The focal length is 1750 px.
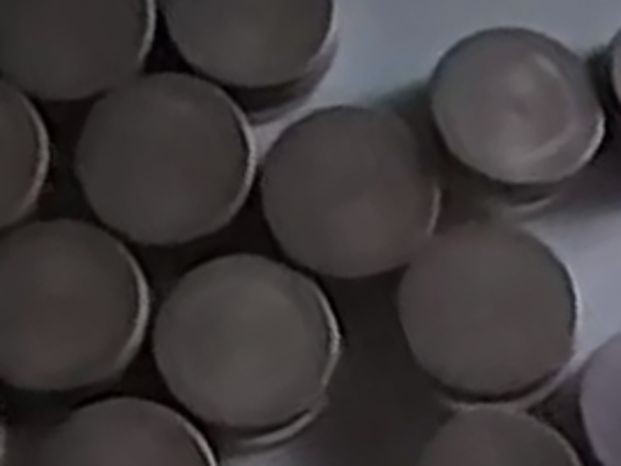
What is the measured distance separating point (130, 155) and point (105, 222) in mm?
13

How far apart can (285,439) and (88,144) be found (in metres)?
0.065

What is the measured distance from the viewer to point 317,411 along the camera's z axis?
0.321 m

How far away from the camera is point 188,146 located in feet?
1.062

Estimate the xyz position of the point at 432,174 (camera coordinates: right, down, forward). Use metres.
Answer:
(0.023, -0.011, 0.328)

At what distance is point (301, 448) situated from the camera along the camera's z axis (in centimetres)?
32.0

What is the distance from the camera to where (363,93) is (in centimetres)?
33.5

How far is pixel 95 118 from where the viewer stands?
0.327 meters

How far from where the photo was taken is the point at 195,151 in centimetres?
32.3

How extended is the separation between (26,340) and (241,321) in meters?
0.039

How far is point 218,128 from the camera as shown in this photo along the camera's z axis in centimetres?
32.5

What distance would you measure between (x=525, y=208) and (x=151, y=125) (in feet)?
0.237

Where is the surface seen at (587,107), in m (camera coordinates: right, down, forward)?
(0.052, -0.024, 0.331)

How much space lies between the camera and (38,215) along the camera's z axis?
322 millimetres

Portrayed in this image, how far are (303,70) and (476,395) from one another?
71mm

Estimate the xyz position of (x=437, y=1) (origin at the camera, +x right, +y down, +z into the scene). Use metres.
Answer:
(0.025, -0.046, 0.349)

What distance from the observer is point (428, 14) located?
0.347m
